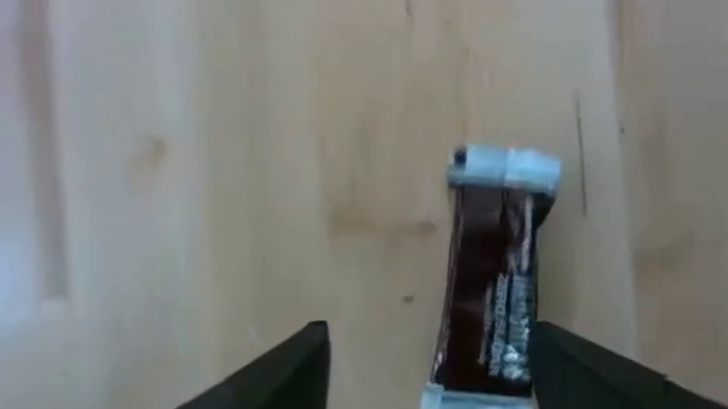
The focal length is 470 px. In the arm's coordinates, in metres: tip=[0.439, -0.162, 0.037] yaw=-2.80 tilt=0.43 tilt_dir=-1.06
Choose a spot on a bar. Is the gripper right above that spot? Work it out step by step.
Bar: at (491, 284)
Where the gripper would land: (430, 329)
Offset right in the picture ≈ 0.015 m
Offset up in the picture ≈ 0.014 m
Picture right, in the arm's axes = (cos(yaw), sin(yaw)) = (cos(-2.80), sin(-2.80)) = (-0.942, -0.335)
Picture up, in the arm's axes = (-sin(yaw), cos(yaw)) = (0.335, -0.942)
Move = offset right × picture right + offset up × picture up = 0.015 × (-0.942, -0.335) + 0.014 × (0.335, -0.942) = (-0.009, -0.018) m
Target = tip + move = (0.439, -0.162) + (-0.009, -0.018) = (0.430, -0.180) m
Distance to move = √((-0.009)² + (-0.018)²) = 0.02012 m
Lined up (within 0.02 m)? 0.02012 ≥ 0.02, so no
